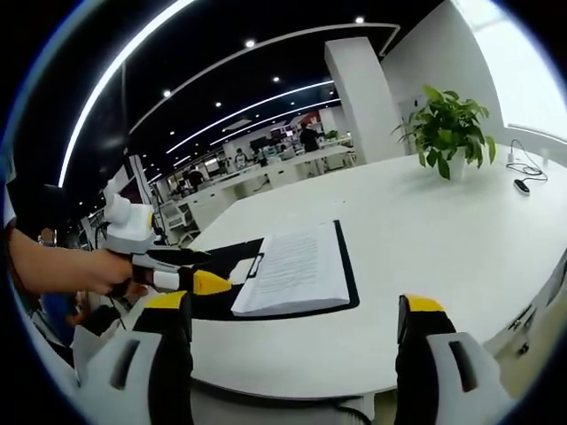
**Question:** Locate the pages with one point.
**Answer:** [297, 262]

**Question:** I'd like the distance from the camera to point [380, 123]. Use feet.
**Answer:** 7.8ft

